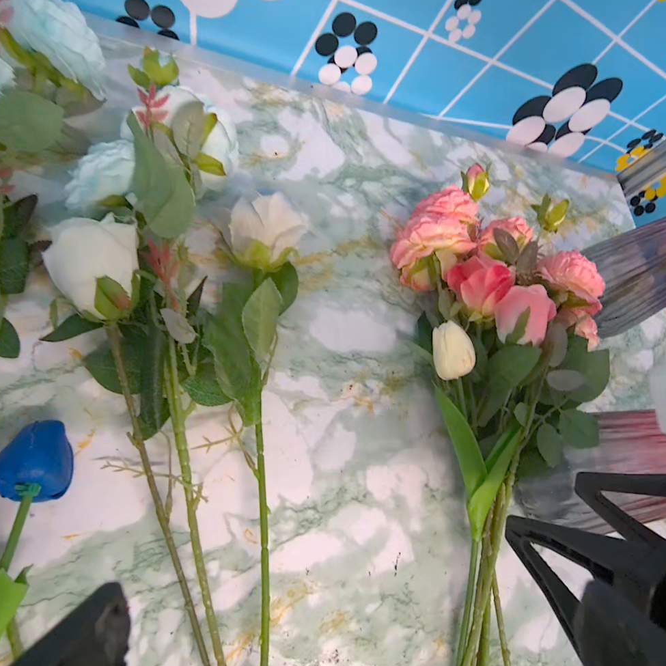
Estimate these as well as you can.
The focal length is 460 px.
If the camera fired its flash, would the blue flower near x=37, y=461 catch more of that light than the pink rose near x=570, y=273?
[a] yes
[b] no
a
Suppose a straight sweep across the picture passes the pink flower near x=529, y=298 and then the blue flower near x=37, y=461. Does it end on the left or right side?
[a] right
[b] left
b
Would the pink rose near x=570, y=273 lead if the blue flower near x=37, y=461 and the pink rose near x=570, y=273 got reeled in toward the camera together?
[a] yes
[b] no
b
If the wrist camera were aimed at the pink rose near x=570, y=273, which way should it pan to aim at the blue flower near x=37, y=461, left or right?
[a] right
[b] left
b
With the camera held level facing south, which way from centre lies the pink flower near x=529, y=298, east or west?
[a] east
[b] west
b
